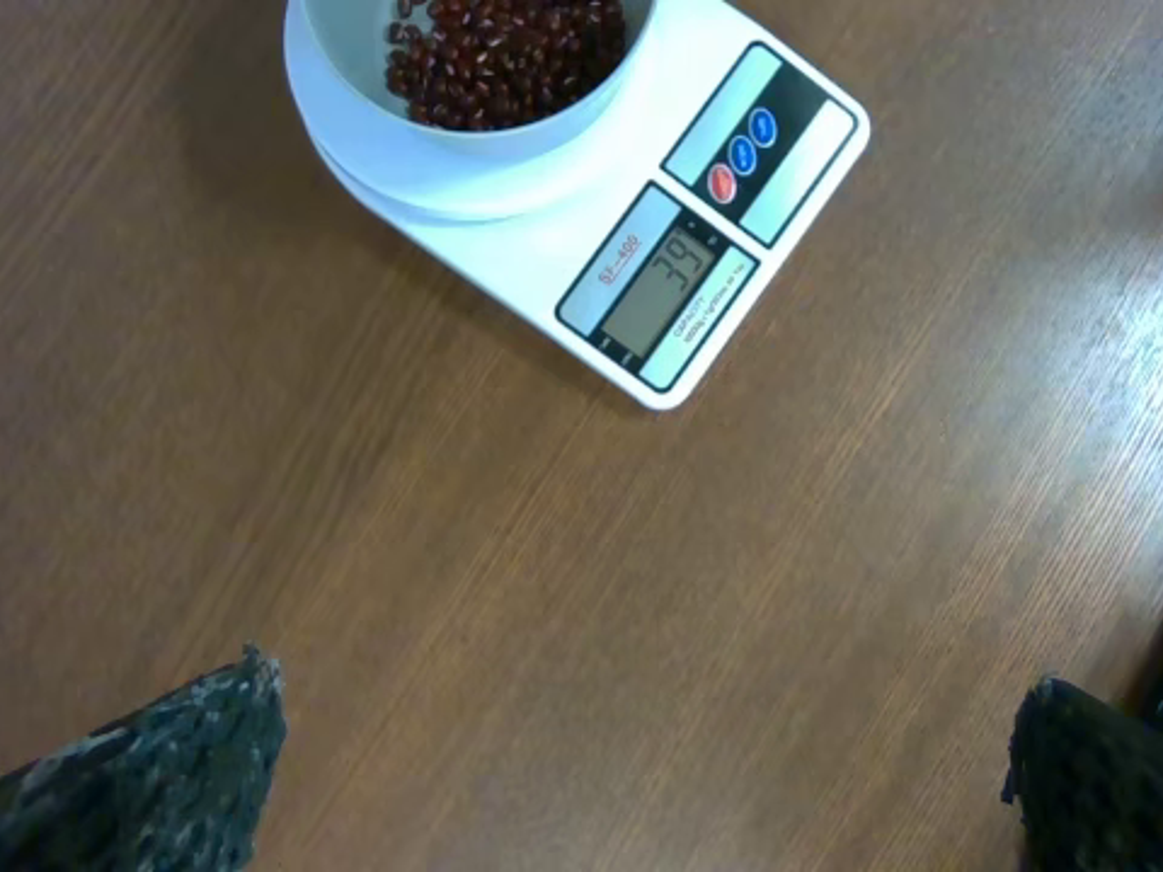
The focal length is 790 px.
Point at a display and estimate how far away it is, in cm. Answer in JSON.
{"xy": [662, 289], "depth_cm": 31.5}
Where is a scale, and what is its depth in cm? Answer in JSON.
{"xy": [623, 233], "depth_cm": 31.3}
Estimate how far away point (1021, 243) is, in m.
0.34
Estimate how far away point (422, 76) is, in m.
0.29
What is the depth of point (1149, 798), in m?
0.07
